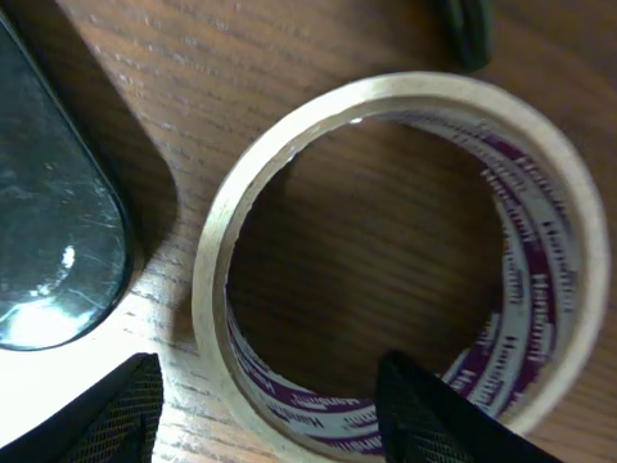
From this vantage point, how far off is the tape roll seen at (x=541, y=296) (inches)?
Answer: 4.2 in.
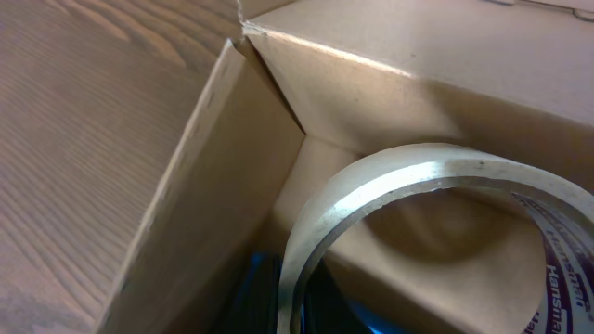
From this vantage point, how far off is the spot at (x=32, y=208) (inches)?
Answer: 9.0 in.
